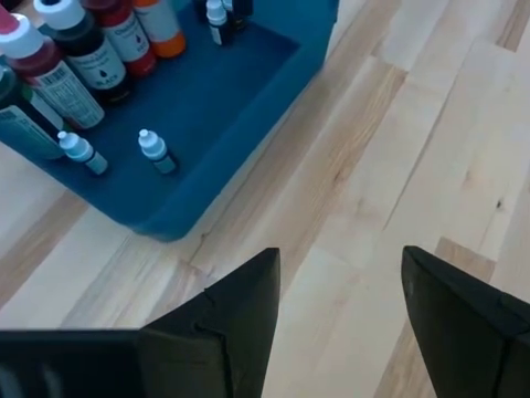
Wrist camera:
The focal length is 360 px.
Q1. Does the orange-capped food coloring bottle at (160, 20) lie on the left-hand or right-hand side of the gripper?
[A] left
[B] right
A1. A

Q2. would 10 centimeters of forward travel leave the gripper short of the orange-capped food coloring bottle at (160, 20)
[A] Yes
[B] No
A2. A

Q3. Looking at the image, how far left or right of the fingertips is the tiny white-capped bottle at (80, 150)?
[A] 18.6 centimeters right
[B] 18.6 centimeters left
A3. B

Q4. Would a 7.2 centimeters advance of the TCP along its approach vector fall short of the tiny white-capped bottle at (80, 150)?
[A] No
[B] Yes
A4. B

